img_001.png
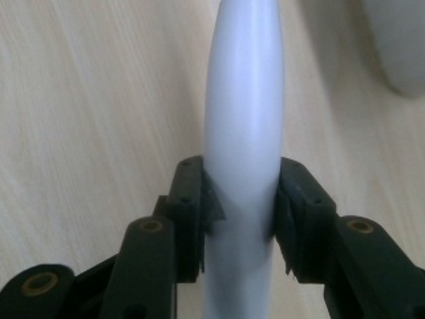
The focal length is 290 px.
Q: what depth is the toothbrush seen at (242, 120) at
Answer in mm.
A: approximately 82 mm
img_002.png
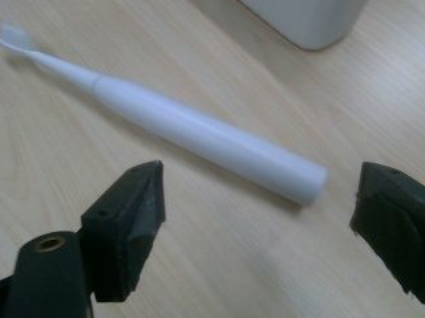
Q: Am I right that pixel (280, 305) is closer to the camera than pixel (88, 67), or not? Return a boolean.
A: true
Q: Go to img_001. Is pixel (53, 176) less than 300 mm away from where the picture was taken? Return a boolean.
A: true
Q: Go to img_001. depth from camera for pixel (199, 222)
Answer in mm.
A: approximately 76 mm
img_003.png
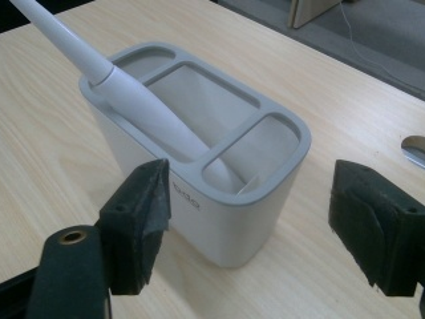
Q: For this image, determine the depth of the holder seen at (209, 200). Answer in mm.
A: approximately 139 mm
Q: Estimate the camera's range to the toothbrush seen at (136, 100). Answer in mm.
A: approximately 167 mm
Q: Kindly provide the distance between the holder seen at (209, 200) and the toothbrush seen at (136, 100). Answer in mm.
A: approximately 73 mm
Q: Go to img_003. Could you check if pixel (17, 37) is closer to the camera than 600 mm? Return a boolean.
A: true
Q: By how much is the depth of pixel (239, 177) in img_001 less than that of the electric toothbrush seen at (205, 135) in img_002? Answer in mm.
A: 87 mm
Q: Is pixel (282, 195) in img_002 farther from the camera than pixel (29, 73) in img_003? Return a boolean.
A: false
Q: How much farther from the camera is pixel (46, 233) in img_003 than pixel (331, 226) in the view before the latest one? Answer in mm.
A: 77 mm
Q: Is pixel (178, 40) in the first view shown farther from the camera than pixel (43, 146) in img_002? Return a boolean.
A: false
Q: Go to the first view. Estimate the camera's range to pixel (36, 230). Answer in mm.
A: approximately 164 mm
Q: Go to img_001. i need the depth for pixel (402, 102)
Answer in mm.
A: approximately 171 mm
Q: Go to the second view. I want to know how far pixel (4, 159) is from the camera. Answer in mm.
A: approximately 182 mm
